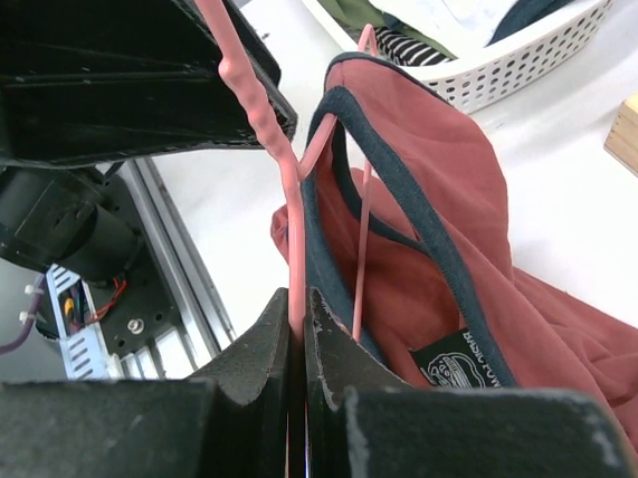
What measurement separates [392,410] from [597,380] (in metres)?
0.238

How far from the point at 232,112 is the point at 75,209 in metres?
0.247

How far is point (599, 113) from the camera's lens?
343 mm

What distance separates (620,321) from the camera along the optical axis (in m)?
0.276

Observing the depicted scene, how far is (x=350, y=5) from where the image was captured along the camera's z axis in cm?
41.5

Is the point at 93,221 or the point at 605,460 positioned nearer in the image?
the point at 605,460

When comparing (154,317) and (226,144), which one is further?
(154,317)

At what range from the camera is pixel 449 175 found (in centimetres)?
20.3

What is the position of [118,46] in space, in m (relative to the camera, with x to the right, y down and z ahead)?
(-0.049, -0.047, 0.105)

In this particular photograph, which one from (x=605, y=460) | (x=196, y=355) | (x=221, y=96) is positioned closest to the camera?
(x=605, y=460)

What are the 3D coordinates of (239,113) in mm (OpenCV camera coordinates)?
(-24, -37, 130)

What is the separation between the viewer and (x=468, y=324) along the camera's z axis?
7.19 inches

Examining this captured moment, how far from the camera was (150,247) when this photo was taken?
412 mm

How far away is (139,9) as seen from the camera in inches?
4.01

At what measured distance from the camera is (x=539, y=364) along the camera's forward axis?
0.187m

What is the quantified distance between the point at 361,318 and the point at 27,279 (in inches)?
15.90

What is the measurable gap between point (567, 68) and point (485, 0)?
10.9 centimetres

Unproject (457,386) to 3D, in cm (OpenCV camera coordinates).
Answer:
(6.2, 6.6, 19.5)

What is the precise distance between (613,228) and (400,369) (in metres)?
0.203

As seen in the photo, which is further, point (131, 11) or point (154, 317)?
point (154, 317)

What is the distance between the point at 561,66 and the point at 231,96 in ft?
1.158

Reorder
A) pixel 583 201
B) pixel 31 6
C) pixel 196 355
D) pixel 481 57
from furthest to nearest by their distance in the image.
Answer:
pixel 196 355, pixel 583 201, pixel 481 57, pixel 31 6

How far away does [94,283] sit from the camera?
15.77 inches
